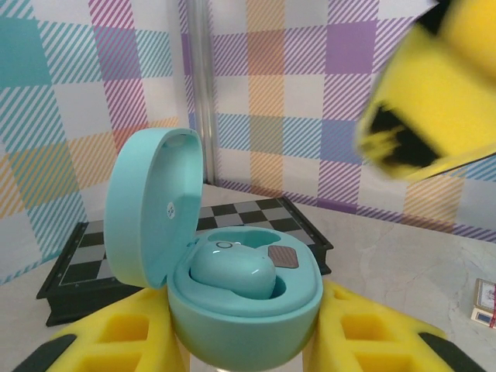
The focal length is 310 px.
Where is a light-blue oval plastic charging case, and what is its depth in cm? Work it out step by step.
Location: (235, 332)
Opposite edges: (115, 163), (298, 351)
Span in pixels = sqrt((298 - 115)^2 + (351 - 163)^2) = 262 px
Physical span ≈ 5.6 cm
Distance = focal length * physical span / span in pixels = 310 * 5.6 / 262 = 6.6 cm
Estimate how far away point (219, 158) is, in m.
0.809
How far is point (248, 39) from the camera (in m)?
0.660
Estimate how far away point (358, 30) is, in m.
0.546
